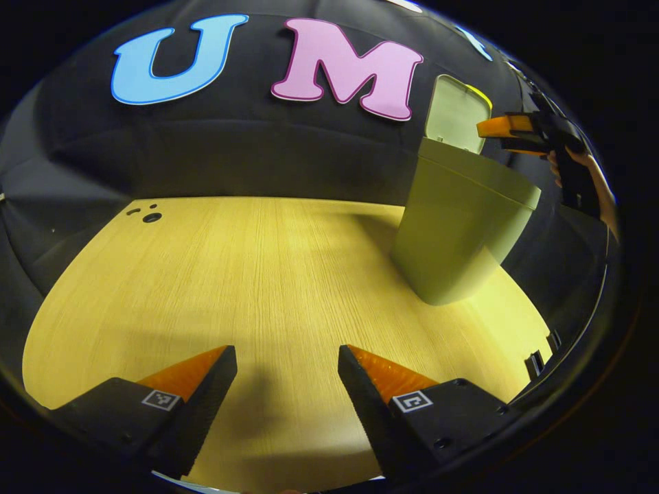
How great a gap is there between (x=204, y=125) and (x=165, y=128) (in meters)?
0.100

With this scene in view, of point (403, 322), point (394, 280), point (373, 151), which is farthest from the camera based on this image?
point (373, 151)

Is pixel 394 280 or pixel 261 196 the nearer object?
pixel 394 280

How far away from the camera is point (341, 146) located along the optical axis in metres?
0.478

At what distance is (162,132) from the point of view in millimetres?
332

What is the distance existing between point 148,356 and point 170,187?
1.618 ft

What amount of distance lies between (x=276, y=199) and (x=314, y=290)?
36.8cm

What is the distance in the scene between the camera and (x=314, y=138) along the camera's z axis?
0.457 m

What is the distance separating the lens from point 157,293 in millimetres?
253

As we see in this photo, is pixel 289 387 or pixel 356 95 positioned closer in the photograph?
pixel 289 387

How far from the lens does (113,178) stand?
13.66 inches

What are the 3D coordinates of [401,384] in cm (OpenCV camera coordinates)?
(4.3, 8.0, 9.0)

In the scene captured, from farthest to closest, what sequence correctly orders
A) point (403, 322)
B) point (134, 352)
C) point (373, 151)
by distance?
point (373, 151) > point (403, 322) > point (134, 352)

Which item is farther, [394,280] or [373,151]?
[373,151]

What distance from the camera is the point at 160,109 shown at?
0.941ft

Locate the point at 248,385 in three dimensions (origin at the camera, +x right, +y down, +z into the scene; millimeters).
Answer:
(-82, 179, 188)

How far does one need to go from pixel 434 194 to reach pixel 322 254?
24.1 centimetres

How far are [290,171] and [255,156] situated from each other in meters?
0.098

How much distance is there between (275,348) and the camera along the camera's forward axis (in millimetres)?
241

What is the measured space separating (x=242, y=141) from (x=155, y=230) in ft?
1.015

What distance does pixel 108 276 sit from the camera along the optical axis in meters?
0.239

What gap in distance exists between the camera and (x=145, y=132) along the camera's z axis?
310 millimetres

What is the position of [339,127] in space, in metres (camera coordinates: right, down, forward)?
(0.038, -0.313, 0.445)
